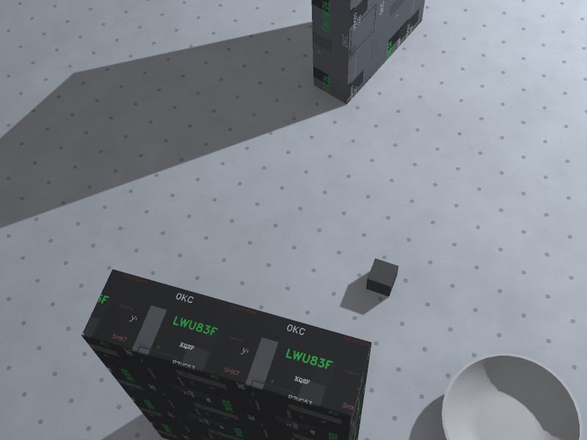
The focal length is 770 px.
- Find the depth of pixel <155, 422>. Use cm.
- 76.0 cm
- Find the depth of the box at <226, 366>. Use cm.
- 54.0 cm
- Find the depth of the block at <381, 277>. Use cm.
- 87.6 cm
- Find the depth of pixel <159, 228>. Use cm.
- 95.1 cm
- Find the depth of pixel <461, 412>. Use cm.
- 81.7 cm
